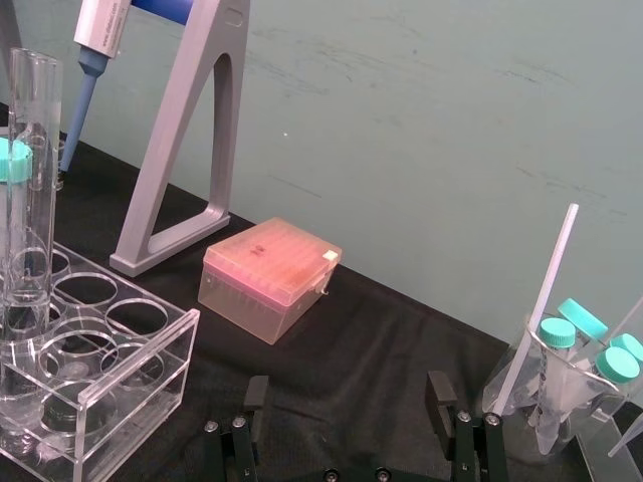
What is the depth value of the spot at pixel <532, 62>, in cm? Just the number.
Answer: 59.4
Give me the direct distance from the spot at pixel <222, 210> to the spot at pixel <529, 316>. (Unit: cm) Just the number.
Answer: 33.6
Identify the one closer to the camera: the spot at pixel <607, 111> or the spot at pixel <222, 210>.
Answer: spot at pixel <222, 210>
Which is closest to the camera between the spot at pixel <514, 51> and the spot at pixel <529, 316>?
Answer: spot at pixel <529, 316>
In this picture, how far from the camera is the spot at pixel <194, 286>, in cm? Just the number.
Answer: 36.1
